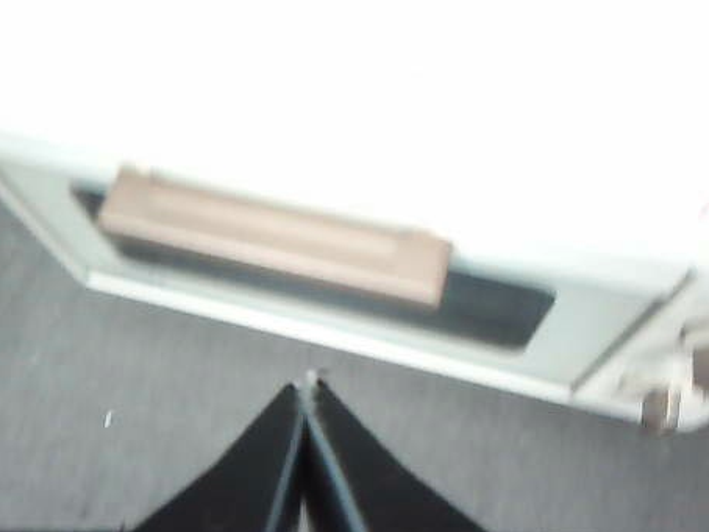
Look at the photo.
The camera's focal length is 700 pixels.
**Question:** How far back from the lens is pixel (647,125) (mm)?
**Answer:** 258 mm

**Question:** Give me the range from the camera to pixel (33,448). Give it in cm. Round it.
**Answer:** 41 cm

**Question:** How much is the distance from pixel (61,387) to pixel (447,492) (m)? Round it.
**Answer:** 0.24 m

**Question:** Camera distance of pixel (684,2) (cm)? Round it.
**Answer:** 28 cm

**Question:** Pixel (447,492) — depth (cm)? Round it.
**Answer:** 41 cm

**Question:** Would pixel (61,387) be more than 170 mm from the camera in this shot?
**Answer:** yes

